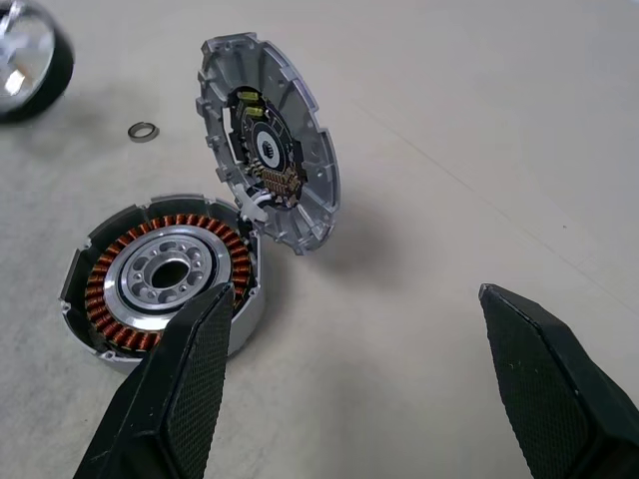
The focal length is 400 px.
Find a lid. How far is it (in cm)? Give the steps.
Location: (274, 154)
Endpoints: (233, 35), (305, 251)
Span in the image = √((305 − 233)² + (251 − 35)²) = 228 px
Actual span ≈ 8.6 cm
Distance = focal length × actual span ÷ span in the image = 400 × 8.6 ÷ 228 = 15.1 cm
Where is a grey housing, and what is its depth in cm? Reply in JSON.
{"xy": [238, 60], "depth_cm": 14.3}
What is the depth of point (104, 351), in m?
0.17
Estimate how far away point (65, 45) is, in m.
0.23
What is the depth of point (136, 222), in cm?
20.5
